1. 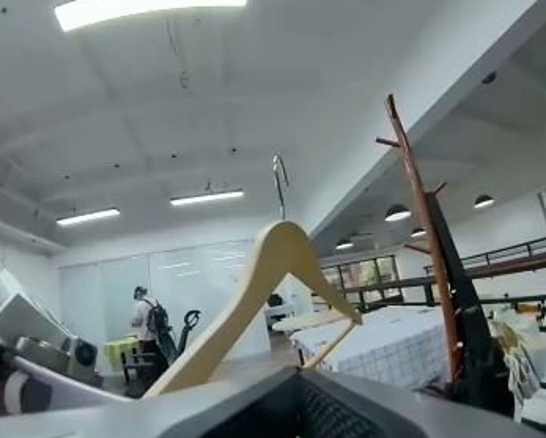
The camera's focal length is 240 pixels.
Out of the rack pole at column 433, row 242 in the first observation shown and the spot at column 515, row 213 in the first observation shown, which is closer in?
the rack pole at column 433, row 242 in the first observation shown
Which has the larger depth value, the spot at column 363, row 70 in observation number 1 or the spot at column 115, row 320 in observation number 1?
the spot at column 115, row 320 in observation number 1
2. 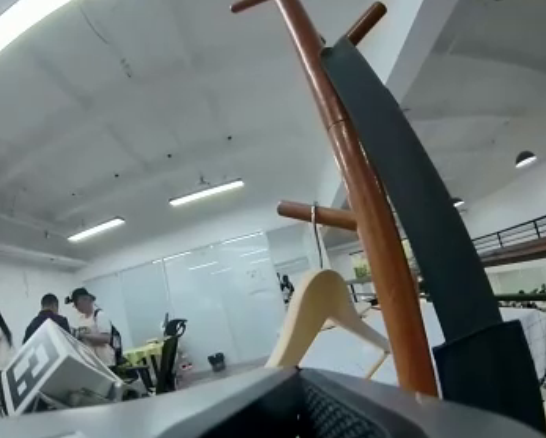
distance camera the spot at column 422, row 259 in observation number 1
6.35 m
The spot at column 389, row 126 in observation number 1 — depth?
1.94 m
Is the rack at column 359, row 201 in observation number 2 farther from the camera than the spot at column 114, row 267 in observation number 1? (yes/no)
no
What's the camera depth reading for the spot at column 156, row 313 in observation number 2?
4.38 m
